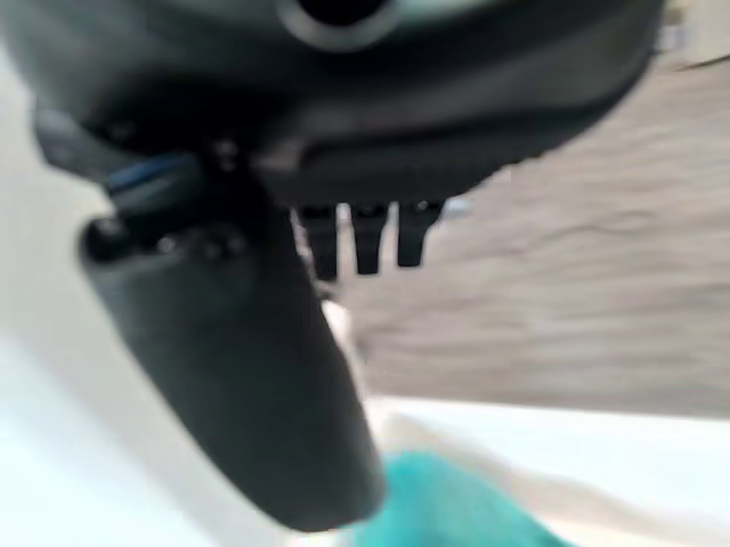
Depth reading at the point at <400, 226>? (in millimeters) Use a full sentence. The point at <400, 226> is at a depth of 135 mm.
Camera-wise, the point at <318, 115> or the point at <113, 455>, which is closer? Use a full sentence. The nearer to the camera, of the point at <318, 115> and the point at <113, 455>, is the point at <318, 115>.
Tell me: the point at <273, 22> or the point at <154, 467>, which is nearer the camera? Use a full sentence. Between the point at <273, 22> and the point at <154, 467>, the lens is nearest to the point at <273, 22>.
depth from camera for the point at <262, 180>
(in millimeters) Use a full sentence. The z-distance from the camera to the point at <262, 180> is 61 mm.
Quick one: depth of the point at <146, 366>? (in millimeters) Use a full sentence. Looking through the camera, the point at <146, 366> is about 71 mm away.
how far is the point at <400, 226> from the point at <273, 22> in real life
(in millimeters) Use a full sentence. The distance separating the point at <273, 22> and the point at <400, 226> is roughly 92 mm.
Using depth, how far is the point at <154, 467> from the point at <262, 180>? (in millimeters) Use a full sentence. distance from the point at <154, 467> to the point at <262, 180> is roughly 219 mm
